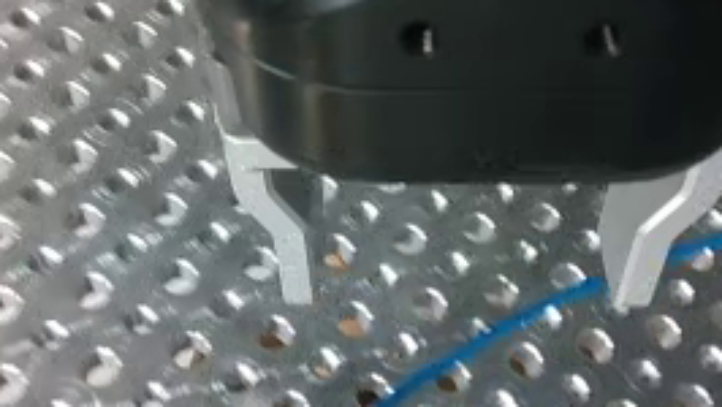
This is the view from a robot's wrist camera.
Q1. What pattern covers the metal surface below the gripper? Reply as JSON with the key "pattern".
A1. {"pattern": "rows of small round holes"}

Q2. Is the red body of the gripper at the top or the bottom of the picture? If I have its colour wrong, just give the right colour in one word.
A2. Black

Q3. I need the actual distance from the perforated table near 28,158 to point 337,362, not the on-screen one.
A3. 4 inches.

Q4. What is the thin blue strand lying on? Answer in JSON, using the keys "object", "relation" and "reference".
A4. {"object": "blue strand", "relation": "on", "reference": "metal surface"}

